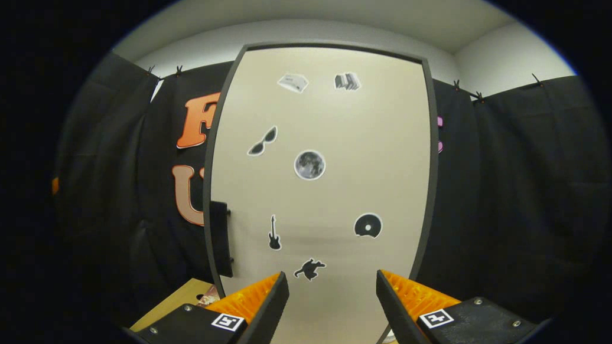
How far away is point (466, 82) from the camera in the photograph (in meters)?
1.162

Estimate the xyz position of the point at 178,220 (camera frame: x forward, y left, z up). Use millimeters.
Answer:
(929, 799, -307)

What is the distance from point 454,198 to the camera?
798 mm

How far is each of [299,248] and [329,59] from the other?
1.327 feet

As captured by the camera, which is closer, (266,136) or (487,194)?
(266,136)

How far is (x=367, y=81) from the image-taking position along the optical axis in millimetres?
304

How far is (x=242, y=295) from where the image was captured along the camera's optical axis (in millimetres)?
99

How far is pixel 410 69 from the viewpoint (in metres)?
0.304

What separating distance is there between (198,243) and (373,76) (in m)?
1.209

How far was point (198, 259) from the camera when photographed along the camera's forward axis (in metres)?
0.927

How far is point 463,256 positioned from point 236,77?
1.275 meters

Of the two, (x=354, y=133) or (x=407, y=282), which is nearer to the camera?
(x=407, y=282)

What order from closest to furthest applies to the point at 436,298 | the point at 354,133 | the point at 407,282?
1. the point at 436,298
2. the point at 407,282
3. the point at 354,133

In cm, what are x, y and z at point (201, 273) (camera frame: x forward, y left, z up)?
(87.0, 67.1, -67.6)

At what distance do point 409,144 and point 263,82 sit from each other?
295mm

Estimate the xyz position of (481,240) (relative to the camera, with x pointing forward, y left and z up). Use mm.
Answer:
(577, -884, -374)

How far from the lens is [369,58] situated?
12.19 inches

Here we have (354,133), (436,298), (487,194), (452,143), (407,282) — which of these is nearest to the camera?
(436,298)

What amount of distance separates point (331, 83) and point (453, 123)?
1.017 m

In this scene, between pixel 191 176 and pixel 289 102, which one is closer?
pixel 289 102

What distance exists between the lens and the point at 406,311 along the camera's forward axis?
0.070m

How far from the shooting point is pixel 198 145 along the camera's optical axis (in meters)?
0.933

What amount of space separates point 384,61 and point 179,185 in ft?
3.727
